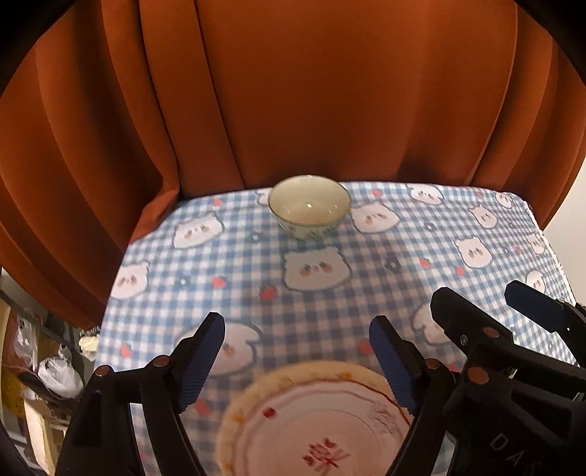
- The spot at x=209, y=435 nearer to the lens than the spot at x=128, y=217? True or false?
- True.
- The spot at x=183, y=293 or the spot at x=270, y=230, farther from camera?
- The spot at x=270, y=230.
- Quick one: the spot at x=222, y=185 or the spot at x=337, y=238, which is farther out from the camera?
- The spot at x=222, y=185.
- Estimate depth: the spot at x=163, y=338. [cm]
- Roughly 26.4 cm.
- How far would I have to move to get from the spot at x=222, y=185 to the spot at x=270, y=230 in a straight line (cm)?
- Roughly 15.4 cm.
